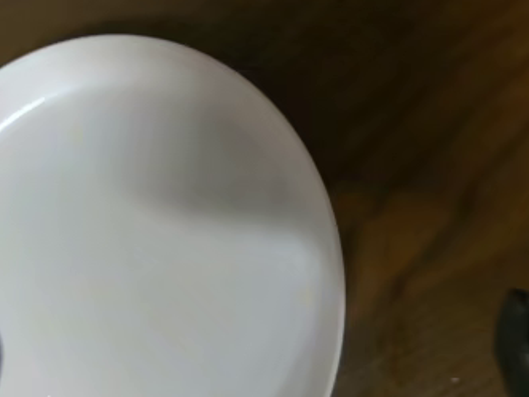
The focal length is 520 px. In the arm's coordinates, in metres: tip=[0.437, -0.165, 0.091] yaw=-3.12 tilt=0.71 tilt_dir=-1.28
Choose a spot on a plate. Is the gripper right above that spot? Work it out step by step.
Plate: at (105, 209)
Where the gripper would land: (291, 316)
Gap right in the image ≈ -0.073 m
Gap up in the image ≈ 0.040 m
Image right, in the arm's axes = (cos(yaw), sin(yaw)) = (cos(-3.12), sin(-3.12)) = (-1.000, -0.022)
Image up, in the arm's axes = (-sin(yaw), cos(yaw)) = (0.022, -1.000)
Move = gap right * image right + gap up * image up = -0.073 * (-1.000, -0.022) + 0.040 * (0.022, -1.000) = (0.074, -0.038) m
Goal = tip + move = (0.437, -0.165) + (0.074, -0.038) = (0.511, -0.203) m
Length of the move = sqrt(0.074^2 + (-0.038)^2) = 0.083 m
Lined up (within 0.02 m)? 0.083 >= 0.02, so no
